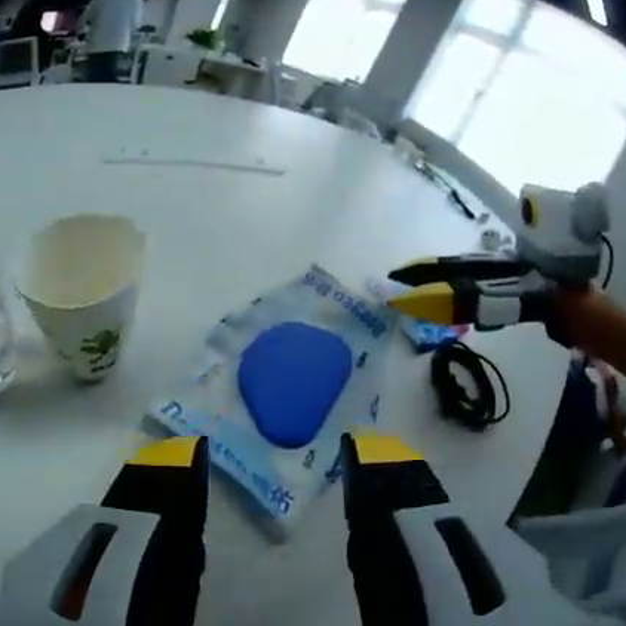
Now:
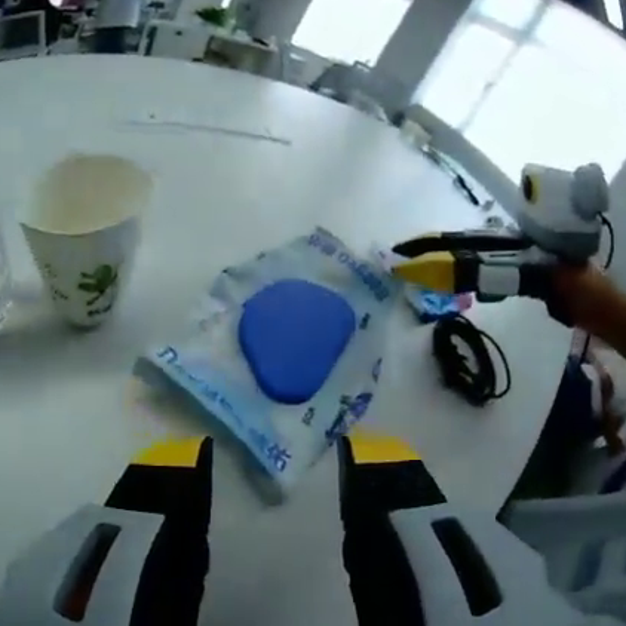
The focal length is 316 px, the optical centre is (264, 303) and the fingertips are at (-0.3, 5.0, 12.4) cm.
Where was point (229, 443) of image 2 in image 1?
[233, 490]
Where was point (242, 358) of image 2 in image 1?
[243, 406]
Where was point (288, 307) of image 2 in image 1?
[286, 352]
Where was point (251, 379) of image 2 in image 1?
[252, 426]
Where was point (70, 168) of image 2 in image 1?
[65, 229]
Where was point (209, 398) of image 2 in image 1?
[214, 450]
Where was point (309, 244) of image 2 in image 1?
[304, 283]
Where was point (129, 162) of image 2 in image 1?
[125, 221]
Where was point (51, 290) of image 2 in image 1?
[54, 349]
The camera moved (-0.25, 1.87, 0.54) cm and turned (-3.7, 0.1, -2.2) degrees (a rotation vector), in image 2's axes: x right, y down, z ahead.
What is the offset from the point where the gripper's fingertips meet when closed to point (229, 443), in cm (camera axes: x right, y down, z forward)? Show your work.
Same point in image 1: (233, 490)
Lens distortion: too large to triangulate
Depth by eye: about 16.0 cm
Right of the camera: about -1.9 cm
Down from the camera: about 7.7 cm
From the fingertips = (right, down, depth) - fingertips = (-1.9, 7.7, 16.0) - (-0.3, 5.0, 12.4) = (-1.6, 2.7, 3.6) cm
Is that point where the fingertips would close? no
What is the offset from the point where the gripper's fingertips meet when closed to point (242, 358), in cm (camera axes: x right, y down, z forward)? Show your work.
Same point in image 1: (243, 406)
Lens distortion: too large to triangulate
Depth by eye: about 18.7 cm
Right of the camera = (x - centre x) * depth / focal length = (242 - 264) * 18.7 / 316 = -1.3 cm
Down from the camera = (y - centre y) * depth / focal length = (358 - 303) * 18.7 / 316 = 3.3 cm
From the fingertips = (right, down, depth) - fingertips = (-1.3, 3.3, 18.7) - (-0.3, 5.0, 12.4) = (-1.0, -1.7, 6.3) cm
Is that point where the fingertips would close? no
